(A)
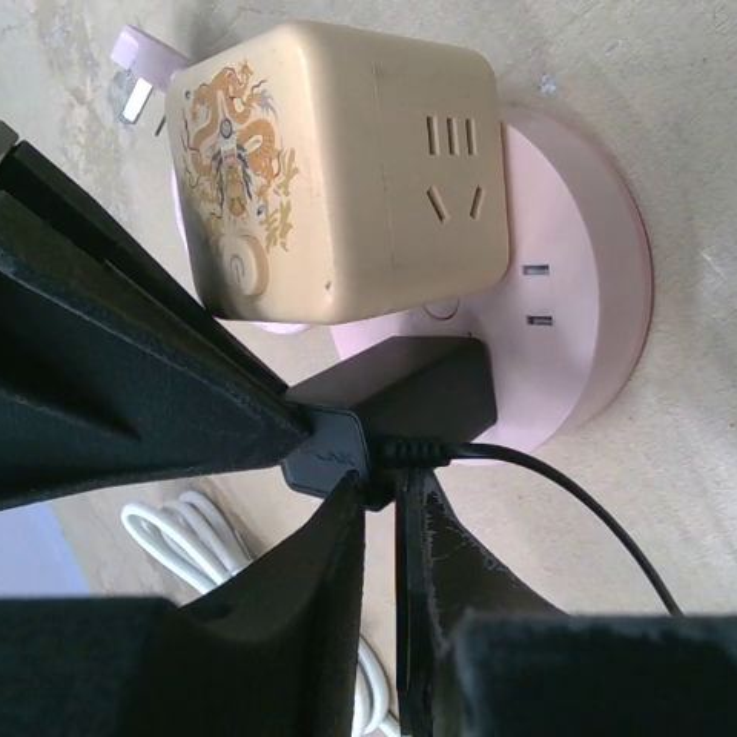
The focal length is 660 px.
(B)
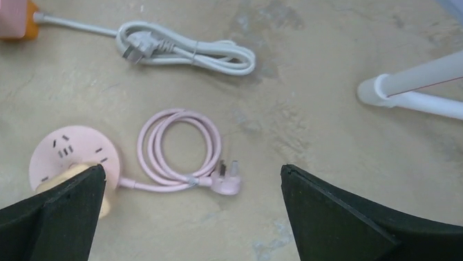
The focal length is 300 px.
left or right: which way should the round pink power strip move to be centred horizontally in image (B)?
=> Right
